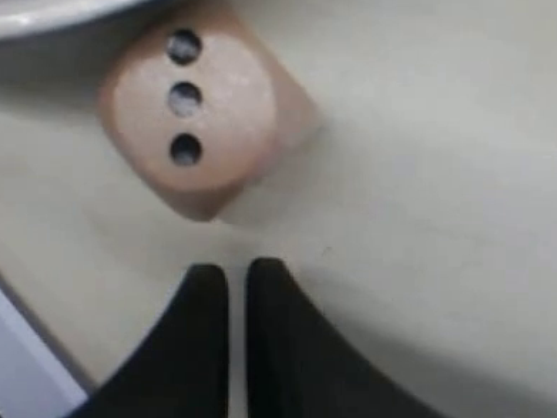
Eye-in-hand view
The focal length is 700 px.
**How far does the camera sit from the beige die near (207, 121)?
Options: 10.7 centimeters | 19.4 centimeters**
10.7 centimeters

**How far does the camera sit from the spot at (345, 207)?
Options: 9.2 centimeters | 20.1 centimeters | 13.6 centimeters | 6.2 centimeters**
13.6 centimeters

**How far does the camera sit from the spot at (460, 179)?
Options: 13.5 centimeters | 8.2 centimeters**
13.5 centimeters

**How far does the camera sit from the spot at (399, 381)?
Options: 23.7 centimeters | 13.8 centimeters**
13.8 centimeters

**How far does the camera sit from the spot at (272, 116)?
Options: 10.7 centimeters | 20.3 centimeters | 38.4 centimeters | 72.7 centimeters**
10.7 centimeters

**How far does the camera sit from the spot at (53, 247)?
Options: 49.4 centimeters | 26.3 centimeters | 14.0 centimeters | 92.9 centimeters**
14.0 centimeters

